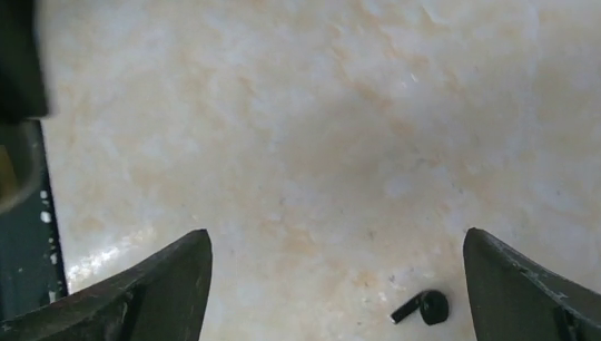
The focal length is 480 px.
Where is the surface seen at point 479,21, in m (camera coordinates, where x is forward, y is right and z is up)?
(0.272, 0.105, 0.087)

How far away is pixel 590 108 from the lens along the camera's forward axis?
0.235 meters

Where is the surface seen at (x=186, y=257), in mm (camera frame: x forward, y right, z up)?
(126, -28, -22)

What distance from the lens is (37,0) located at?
16.4 cm

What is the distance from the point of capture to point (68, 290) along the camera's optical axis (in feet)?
1.179

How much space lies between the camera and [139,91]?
1.235ft

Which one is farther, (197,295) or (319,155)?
(319,155)

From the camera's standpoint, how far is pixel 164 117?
0.360m

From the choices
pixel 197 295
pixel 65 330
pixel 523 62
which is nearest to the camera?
pixel 65 330

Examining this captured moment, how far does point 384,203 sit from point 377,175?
1.7cm

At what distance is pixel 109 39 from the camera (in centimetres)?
40.5

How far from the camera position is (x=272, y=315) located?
28.6 centimetres

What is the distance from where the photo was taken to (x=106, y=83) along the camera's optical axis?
39.5cm

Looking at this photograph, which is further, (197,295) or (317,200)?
(317,200)

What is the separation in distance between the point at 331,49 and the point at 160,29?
14.8cm

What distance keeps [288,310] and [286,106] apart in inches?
5.02

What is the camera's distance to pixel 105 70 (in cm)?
39.8

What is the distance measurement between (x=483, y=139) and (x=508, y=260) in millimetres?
159

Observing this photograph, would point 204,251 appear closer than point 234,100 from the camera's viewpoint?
Yes

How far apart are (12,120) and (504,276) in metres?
0.143

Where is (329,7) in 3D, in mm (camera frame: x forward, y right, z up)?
(320, 20, 108)

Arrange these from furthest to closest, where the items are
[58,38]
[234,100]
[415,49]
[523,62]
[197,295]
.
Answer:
[58,38] → [234,100] → [415,49] → [523,62] → [197,295]

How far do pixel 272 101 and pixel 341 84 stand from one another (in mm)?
49
